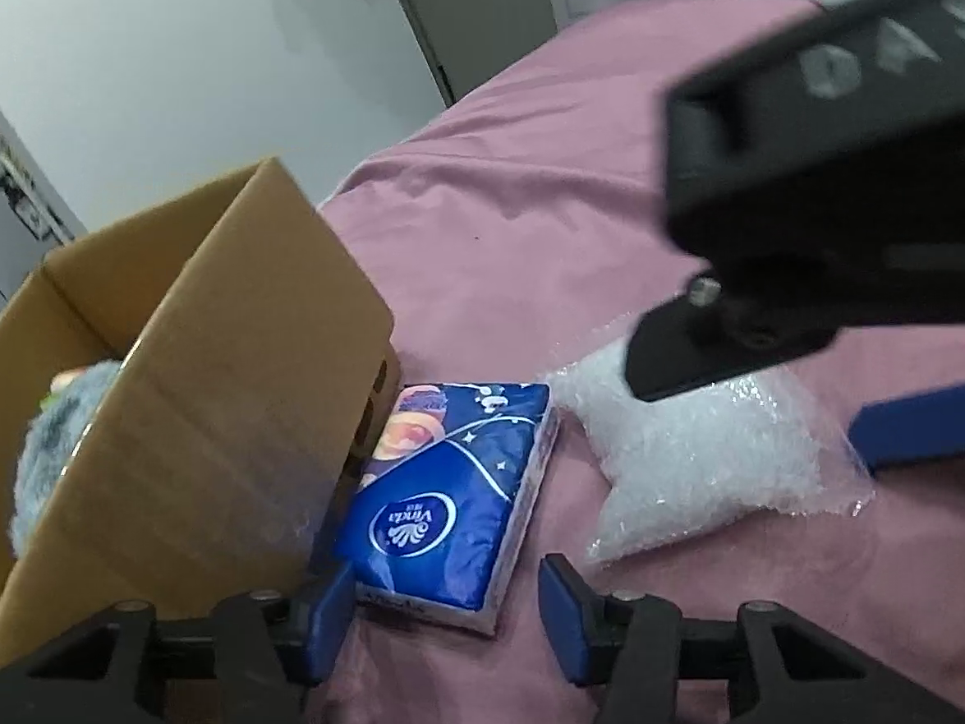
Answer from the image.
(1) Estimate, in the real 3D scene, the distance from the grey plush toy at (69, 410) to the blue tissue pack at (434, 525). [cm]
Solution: 12.0 centimetres
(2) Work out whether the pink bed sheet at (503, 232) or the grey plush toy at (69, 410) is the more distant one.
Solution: the pink bed sheet
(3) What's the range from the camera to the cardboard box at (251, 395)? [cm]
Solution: 14.2 centimetres
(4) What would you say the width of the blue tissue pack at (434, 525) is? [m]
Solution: 0.046 metres
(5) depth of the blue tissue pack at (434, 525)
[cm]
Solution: 14.9 centimetres
